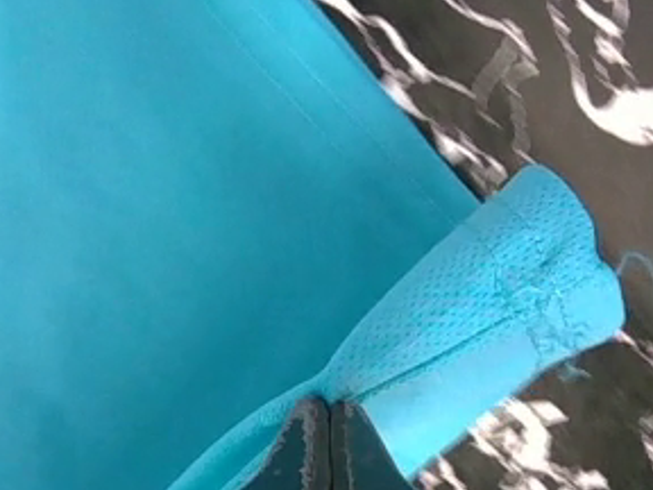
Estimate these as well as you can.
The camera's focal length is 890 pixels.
what is distance of pixel (282, 164) to the camera
Tell me briefly.
Answer: Approximately 22.9 cm.
Answer this for the image: pixel (386, 325) closer to the camera than pixel (32, 425)? Return a boolean.
Answer: true
Can you tell how far pixel (502, 436) is from the camera? Tell me briefly.
Answer: Maybe 25.1 cm.
From where this photo was taken, how far away is pixel (184, 330)? Tell me briefly.
Answer: 23.1 cm.
depth from camera for pixel (200, 96)
Tell me briefly.
Answer: About 22.4 cm from the camera.
Can you tell how far pixel (7, 452) is from the camera? Tell me briefly.
Answer: Estimated at 23.0 cm.
